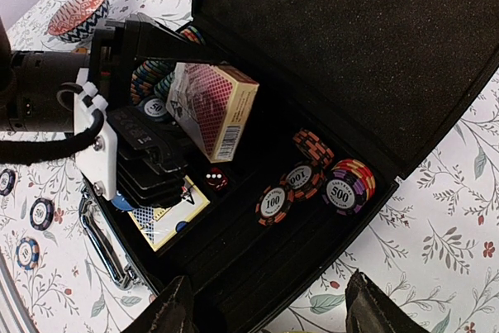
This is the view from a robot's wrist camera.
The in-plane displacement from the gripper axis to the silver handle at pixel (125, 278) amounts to 5.1 inches left and 4.5 inches down.
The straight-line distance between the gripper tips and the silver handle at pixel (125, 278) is 7.5 inches.
